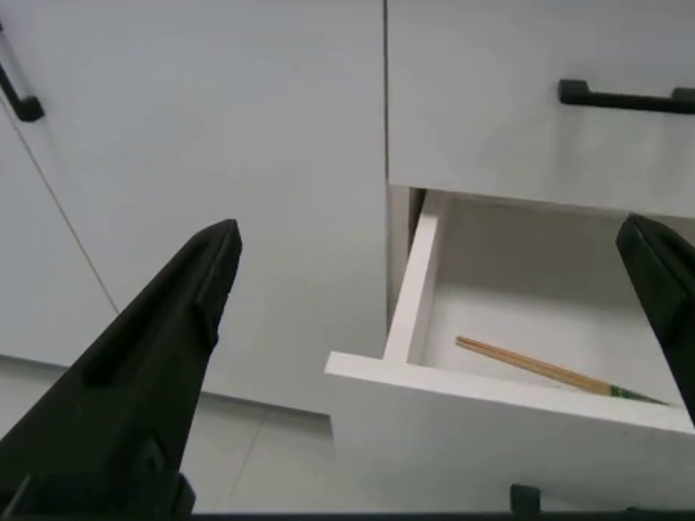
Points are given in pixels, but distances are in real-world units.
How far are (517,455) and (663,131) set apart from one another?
270 mm

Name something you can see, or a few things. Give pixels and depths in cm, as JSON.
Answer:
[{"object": "drawer", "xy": [553, 366], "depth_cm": 50.1}]

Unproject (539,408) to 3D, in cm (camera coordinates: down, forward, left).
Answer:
(8.9, 29.0, -11.5)

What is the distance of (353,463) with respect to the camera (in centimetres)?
36.8

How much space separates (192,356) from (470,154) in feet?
1.19

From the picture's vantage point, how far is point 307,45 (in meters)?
0.40

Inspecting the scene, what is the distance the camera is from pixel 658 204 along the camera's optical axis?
1.329 feet

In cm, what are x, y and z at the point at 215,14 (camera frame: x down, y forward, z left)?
(-19.2, 40.4, 10.2)

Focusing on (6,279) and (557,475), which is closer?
(557,475)

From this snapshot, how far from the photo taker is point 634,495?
0.32m

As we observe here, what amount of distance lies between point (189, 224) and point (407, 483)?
35.1cm

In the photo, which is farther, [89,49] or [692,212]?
[89,49]

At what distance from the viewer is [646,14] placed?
1.057 ft

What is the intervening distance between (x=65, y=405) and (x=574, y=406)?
0.937 ft

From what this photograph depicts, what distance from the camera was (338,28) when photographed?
0.38 meters

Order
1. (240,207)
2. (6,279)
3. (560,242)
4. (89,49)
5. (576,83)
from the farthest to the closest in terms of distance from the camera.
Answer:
(6,279) > (560,242) > (240,207) > (89,49) > (576,83)

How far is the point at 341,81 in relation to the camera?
0.41 meters

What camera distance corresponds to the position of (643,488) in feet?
1.02
